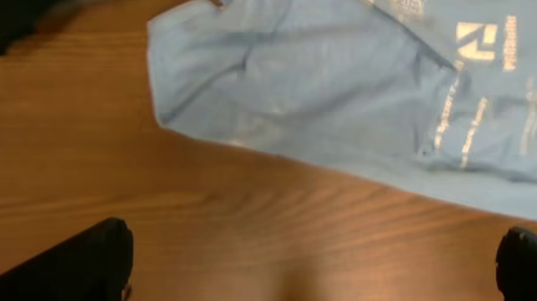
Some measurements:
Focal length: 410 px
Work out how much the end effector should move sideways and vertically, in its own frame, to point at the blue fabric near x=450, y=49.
13.5 cm right, 6.5 cm down
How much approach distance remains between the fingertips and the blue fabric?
roughly 32.3 cm
